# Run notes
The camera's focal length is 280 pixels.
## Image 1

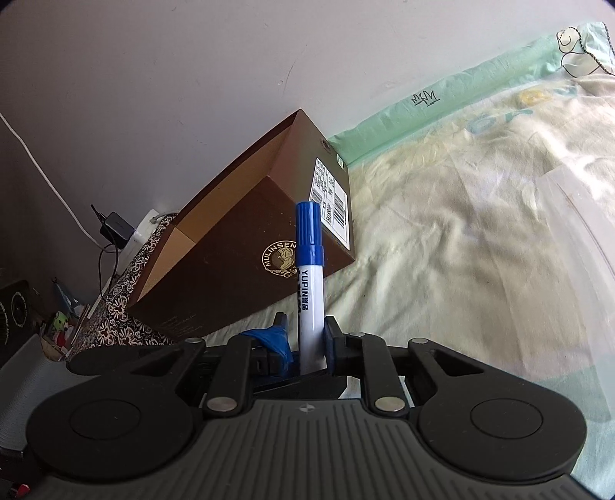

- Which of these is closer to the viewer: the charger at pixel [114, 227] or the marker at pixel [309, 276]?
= marker
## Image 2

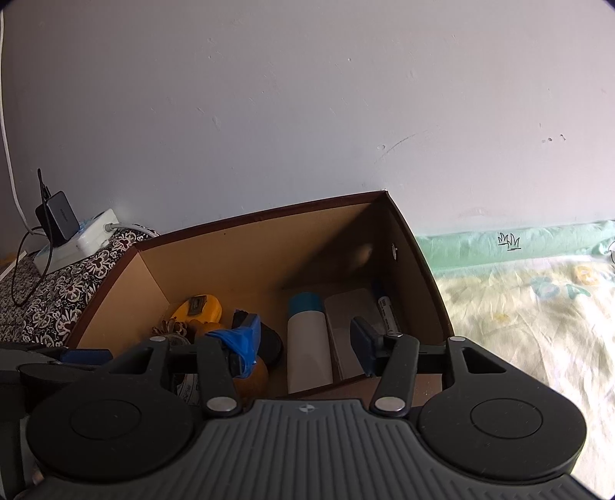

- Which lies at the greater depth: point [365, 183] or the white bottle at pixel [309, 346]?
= point [365, 183]
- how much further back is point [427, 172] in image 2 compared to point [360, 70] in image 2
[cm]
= 4.5
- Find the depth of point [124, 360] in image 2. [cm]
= 6.8
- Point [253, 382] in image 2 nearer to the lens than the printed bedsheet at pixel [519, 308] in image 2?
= Yes.
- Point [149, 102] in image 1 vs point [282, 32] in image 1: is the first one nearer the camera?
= No.
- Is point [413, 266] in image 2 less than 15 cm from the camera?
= No.
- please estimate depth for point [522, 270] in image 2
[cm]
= 28.5
